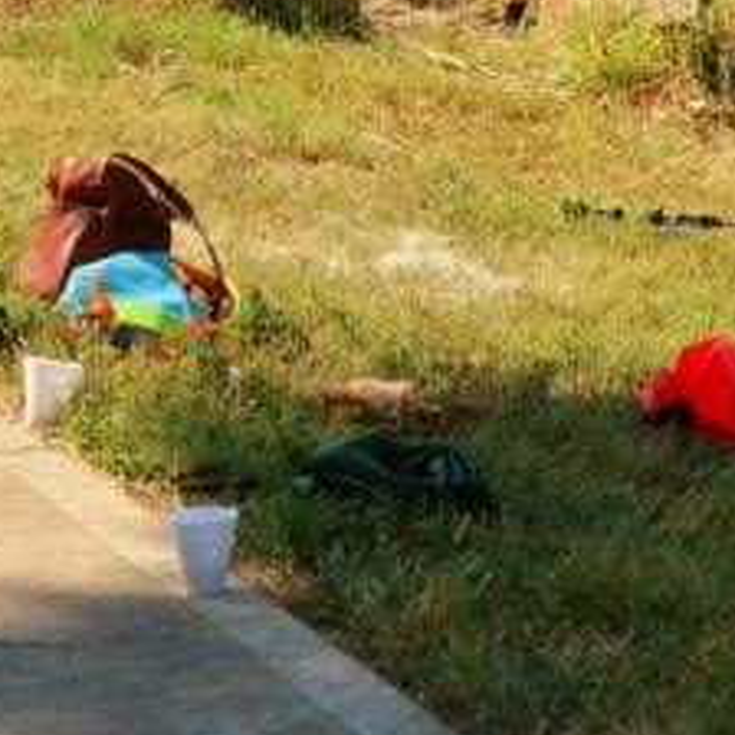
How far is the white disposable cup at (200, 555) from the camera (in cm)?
592.2
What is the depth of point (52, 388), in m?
7.039
